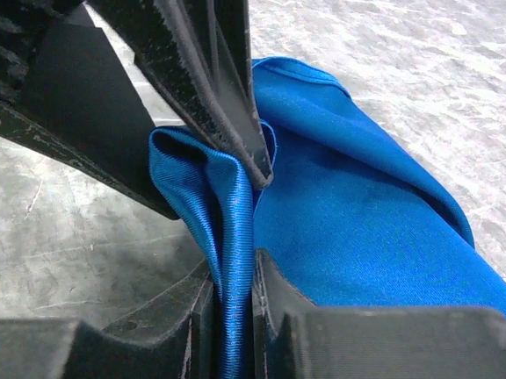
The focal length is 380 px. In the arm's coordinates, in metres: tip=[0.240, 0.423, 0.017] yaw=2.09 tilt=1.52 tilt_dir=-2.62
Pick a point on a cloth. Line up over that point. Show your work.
Cloth: pixel (357, 223)
Where the gripper would land: (240, 256)
Gap right in the picture ≈ 0.050 m
Gap up in the picture ≈ 0.019 m
Picture right, in the arm's axes = (cos(yaw), sin(yaw)) = (cos(2.09), sin(2.09)) = (-0.496, 0.868)
Picture up, in the arm's axes = (-sin(yaw), cos(yaw)) = (-0.868, -0.496)
Move = gap right × picture right + gap up × picture up = 0.050 × (-0.496, 0.868) + 0.019 × (-0.868, -0.496) = (-0.041, 0.034) m
Goal = tip + move = (0.240, 0.423) + (-0.041, 0.034) = (0.199, 0.457) m
Length of the move = √((-0.041)² + 0.034²) = 0.053 m
Lined up before the move (within 0.02 m)? 0.053 ≥ 0.02, so no
